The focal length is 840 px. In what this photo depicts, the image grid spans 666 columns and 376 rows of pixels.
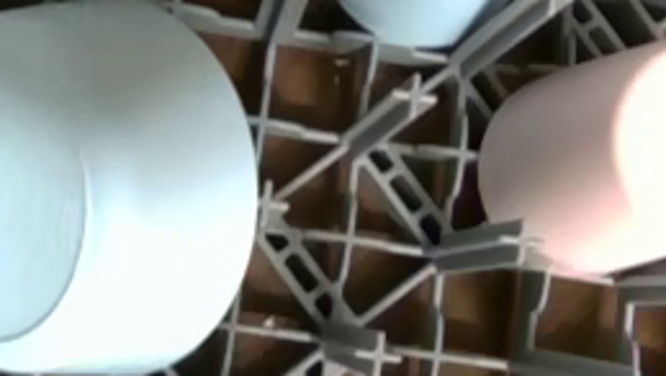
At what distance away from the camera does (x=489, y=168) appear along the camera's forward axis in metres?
0.312

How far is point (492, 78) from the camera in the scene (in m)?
0.333

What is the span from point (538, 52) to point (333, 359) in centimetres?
14.4

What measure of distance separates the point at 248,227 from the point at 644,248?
115 millimetres

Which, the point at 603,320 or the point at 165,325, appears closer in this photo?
the point at 165,325

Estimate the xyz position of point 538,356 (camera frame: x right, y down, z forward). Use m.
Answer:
(0.073, 0.061, 0.308)

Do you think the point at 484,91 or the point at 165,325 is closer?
the point at 165,325

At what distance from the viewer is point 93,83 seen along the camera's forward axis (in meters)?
0.209

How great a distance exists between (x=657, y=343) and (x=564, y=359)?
0.234 feet

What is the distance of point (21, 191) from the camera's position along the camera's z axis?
207mm

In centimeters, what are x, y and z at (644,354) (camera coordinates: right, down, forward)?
(12.2, 6.6, 34.3)

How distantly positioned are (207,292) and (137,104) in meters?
0.055

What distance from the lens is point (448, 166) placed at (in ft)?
1.062

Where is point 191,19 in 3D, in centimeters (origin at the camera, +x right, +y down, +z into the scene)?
(-5.4, -6.4, 31.7)

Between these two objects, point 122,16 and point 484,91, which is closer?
point 122,16

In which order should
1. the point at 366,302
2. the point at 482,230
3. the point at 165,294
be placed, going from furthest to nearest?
the point at 366,302 → the point at 482,230 → the point at 165,294

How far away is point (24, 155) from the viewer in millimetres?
207

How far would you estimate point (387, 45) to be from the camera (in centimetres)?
32.3

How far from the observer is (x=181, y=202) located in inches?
8.40

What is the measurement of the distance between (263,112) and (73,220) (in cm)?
12.4

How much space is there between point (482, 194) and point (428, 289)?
41 millimetres

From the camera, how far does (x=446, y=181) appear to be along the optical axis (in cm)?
32.4

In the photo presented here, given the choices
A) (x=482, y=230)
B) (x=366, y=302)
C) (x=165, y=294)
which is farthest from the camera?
(x=366, y=302)
